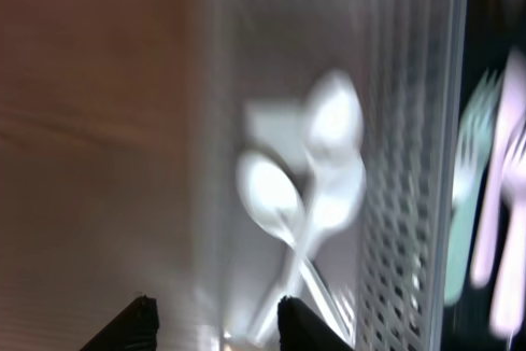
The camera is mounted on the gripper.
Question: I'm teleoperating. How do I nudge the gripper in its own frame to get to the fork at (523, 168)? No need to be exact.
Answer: right: 23 cm, then down: 2 cm, then forward: 16 cm

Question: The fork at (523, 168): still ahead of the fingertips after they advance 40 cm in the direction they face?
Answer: no

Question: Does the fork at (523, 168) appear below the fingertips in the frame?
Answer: no

